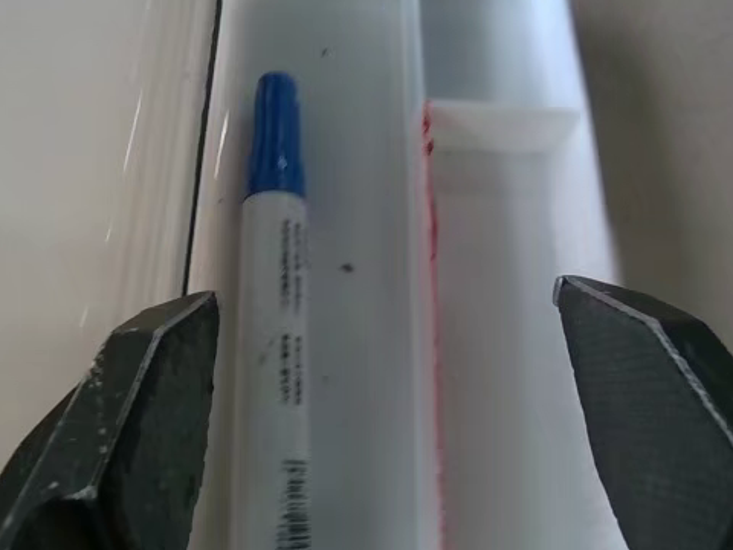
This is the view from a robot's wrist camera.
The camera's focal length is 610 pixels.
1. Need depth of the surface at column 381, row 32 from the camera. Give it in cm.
Looks like 15.9 centimetres.
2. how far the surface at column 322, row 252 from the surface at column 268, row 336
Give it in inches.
~1.2 inches
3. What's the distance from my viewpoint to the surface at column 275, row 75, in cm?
The surface at column 275, row 75 sits about 13.3 centimetres away.
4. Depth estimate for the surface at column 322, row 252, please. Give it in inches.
The depth is 5.2 inches.
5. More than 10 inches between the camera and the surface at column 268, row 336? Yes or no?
no
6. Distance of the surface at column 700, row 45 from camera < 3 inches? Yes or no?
no
